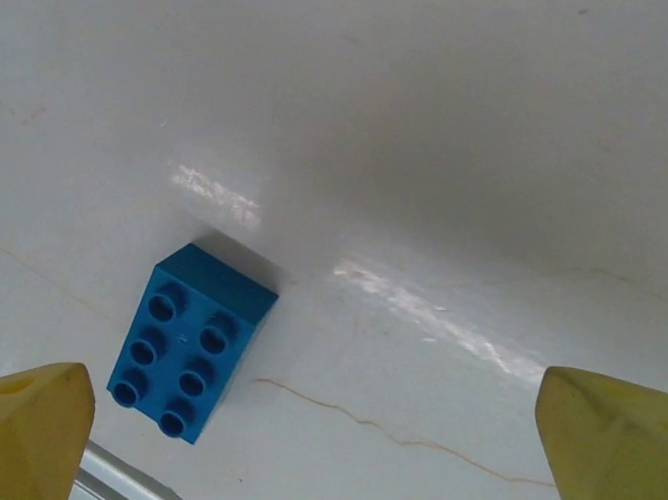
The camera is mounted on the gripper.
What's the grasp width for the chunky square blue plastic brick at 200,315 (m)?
0.031 m

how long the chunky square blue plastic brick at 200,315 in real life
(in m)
0.050 m

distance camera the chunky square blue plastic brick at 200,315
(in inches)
5.1 in

